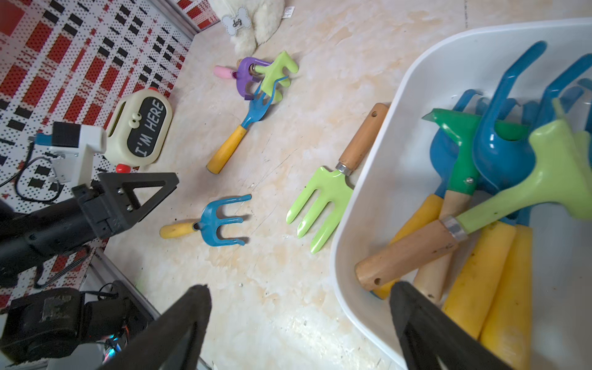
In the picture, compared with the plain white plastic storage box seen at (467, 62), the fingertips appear lower.
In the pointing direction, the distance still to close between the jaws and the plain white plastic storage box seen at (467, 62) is 6.1 in.
